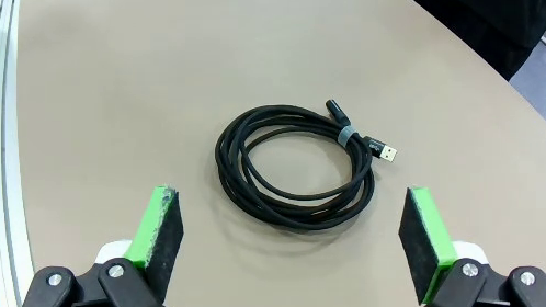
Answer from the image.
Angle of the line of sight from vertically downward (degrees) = 39
